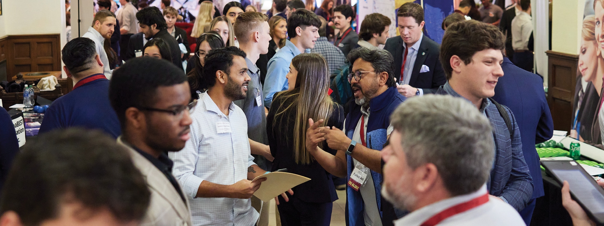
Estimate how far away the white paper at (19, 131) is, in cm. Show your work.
Edges: (17, 117), (24, 144)
Real size ≈ 19.5 cm
Size in pixels = √((24 − 17)² + (144 − 117)²) = 28 px
Focal length ≈ 460 px
Depth = focal length × real size / size in pixels = 460 × 19.5 / 28 = 320.4 cm
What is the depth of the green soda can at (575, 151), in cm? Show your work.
Edges: (574, 141), (575, 160)
Real size ≈ 13.8 cm
Size in pixels = √((575 − 574)² + (160 − 141)²) = 19 px
Depth = focal length × real size / size in pixels = 460 × 13.8 / 19 = 334.1 cm
